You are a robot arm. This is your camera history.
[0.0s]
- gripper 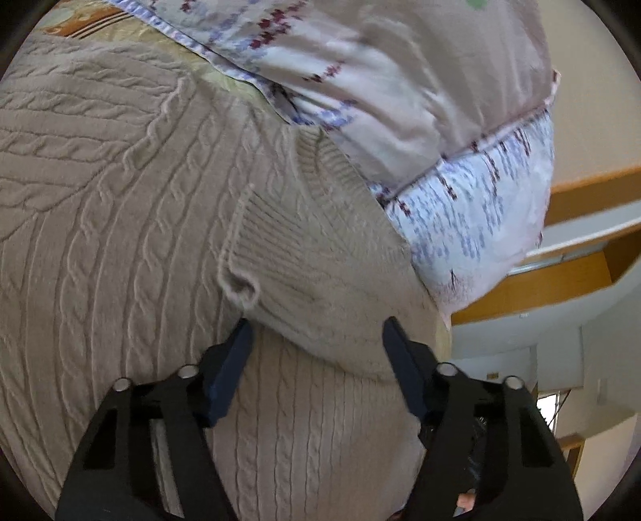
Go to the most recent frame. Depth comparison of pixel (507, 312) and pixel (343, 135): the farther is pixel (507, 312).
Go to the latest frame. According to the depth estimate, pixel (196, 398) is 66mm from the camera.
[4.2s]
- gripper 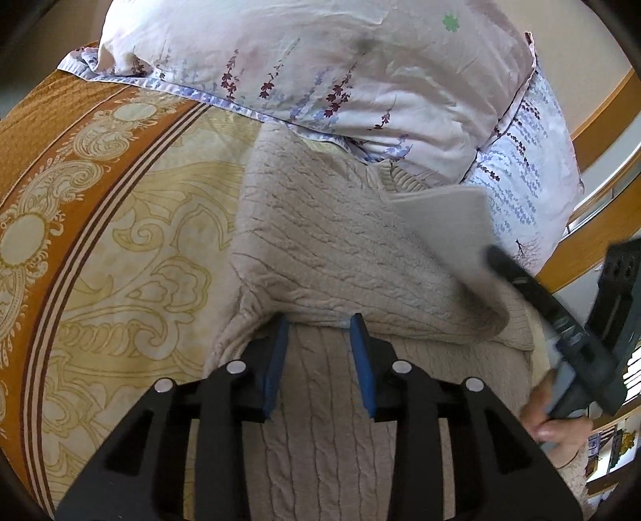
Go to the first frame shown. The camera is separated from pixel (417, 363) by 82mm.
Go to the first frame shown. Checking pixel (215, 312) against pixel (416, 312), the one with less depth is pixel (215, 312).
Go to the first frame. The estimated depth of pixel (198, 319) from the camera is 100mm.
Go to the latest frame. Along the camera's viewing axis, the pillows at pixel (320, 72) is 174mm out.
